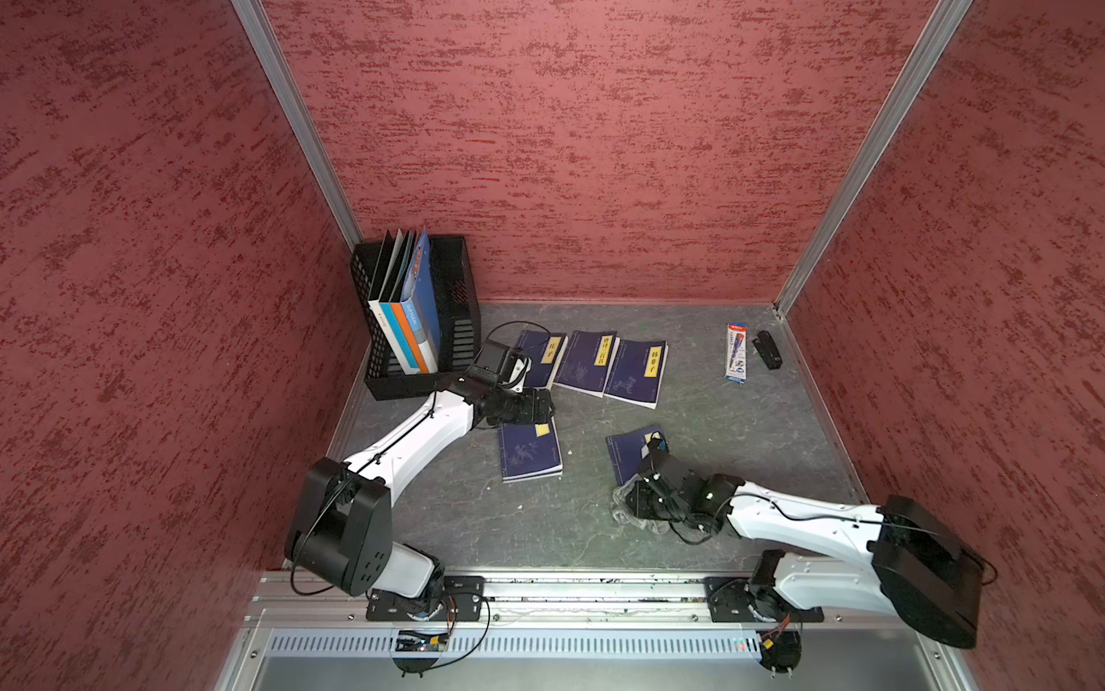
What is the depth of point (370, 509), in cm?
42.1
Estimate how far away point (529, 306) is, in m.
1.243
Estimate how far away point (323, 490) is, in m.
0.436
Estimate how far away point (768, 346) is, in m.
1.095
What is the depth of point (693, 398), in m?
1.041
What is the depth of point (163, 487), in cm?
57.8
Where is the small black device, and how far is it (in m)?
(764, 344), 1.095 m
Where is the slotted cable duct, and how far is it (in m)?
(281, 644), 0.714 m
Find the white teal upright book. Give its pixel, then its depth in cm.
(383, 311), 81.6 cm
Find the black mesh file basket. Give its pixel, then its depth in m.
(414, 293), 0.807 m
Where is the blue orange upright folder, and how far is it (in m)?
(417, 311), 0.836 m
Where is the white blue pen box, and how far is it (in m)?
(735, 365), 1.080 m
